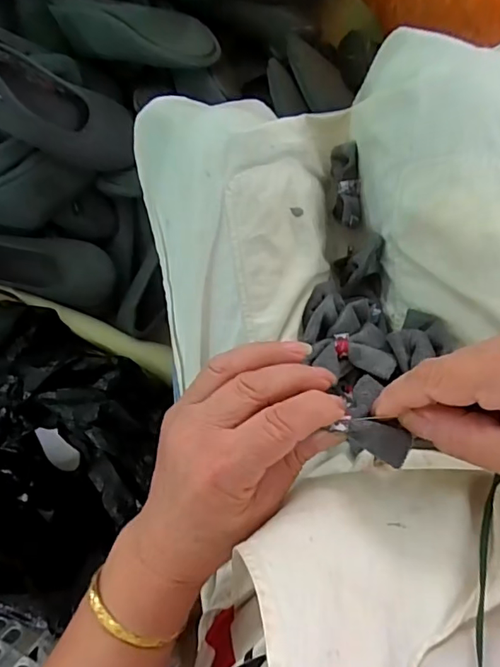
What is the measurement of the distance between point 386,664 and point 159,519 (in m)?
0.129

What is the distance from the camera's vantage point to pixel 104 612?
27.0cm

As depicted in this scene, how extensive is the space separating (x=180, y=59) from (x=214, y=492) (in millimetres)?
599

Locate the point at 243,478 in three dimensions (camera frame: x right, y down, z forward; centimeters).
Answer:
(-0.3, 6.8, 23.6)

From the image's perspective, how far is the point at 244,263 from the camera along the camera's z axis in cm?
37.6

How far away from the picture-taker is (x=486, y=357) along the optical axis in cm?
22.8

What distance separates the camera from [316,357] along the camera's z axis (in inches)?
14.68

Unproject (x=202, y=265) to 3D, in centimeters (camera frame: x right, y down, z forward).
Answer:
(-3.5, -5.0, 37.8)

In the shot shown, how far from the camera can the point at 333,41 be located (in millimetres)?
766

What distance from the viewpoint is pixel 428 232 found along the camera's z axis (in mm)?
364

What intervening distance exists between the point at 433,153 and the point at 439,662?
0.308m

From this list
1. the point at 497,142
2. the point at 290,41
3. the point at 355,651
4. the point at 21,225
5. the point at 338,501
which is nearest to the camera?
the point at 355,651

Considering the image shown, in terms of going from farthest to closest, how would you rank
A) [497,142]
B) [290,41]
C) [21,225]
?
[21,225], [290,41], [497,142]

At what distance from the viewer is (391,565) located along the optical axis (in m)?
0.232

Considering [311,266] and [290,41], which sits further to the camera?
[290,41]

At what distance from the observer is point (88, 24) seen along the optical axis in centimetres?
66.3

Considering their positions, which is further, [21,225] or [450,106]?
[21,225]

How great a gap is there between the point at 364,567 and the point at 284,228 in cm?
25.0

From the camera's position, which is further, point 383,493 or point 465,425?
point 383,493

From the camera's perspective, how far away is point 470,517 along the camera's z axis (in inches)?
10.16

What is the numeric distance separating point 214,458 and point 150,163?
0.905 ft

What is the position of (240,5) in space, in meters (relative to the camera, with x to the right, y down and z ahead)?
(-0.014, -0.466, 0.740)

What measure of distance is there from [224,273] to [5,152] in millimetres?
530
